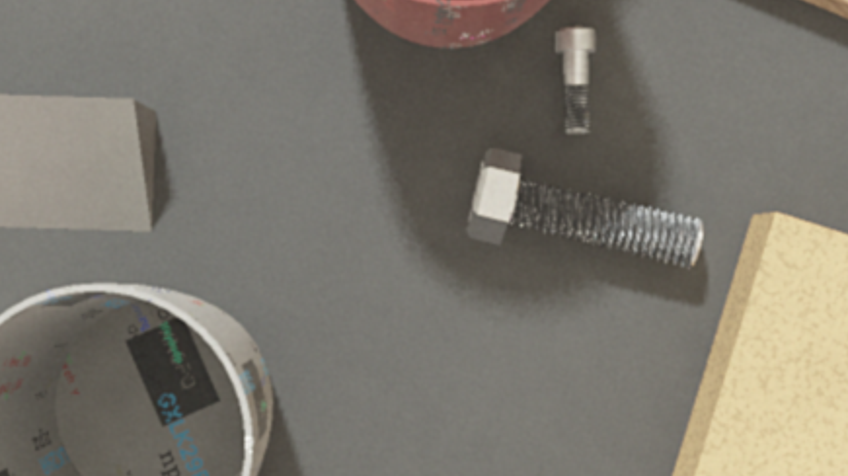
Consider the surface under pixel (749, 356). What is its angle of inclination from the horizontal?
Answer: roughly 0°
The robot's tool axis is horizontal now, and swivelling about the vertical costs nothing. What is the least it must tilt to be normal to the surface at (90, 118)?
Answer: roughly 48°
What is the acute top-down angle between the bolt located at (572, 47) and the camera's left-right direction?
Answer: roughly 89°
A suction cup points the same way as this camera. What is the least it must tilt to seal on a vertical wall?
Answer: roughly 89°
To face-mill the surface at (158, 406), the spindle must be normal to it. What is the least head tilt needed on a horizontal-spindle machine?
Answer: roughly 90°
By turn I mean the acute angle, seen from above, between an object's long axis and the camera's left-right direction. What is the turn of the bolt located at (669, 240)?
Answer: roughly 13°
